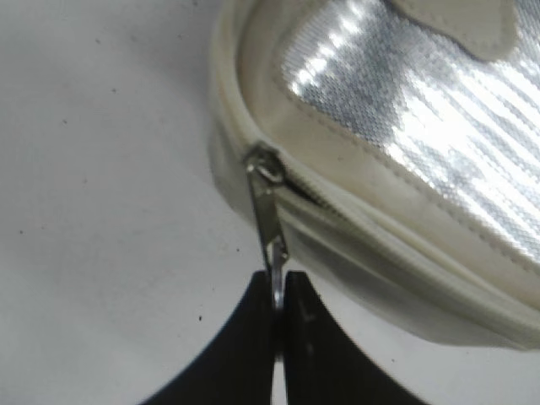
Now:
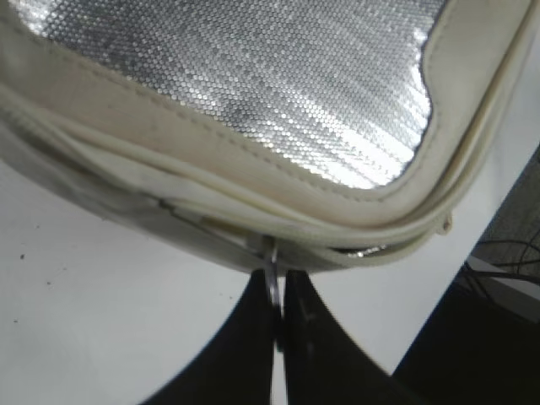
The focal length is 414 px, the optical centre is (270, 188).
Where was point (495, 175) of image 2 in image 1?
out of view
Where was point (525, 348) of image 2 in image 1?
out of view
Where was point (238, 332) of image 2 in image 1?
on the gripper
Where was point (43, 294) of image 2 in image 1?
hidden
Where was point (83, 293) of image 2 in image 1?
hidden
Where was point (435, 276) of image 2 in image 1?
out of view
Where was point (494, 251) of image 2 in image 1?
out of view
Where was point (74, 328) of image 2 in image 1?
hidden
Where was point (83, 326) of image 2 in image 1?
hidden
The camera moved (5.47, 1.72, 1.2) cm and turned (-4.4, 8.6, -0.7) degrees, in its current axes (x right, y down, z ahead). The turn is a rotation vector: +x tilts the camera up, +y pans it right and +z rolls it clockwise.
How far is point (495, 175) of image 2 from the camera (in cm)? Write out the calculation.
Same point in image 1: out of view, so can't triangulate
Estimated depth ≈ 30.0 cm
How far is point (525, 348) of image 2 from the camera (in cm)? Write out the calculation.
Same point in image 1: out of view, so can't triangulate
Estimated depth ≈ 47.1 cm
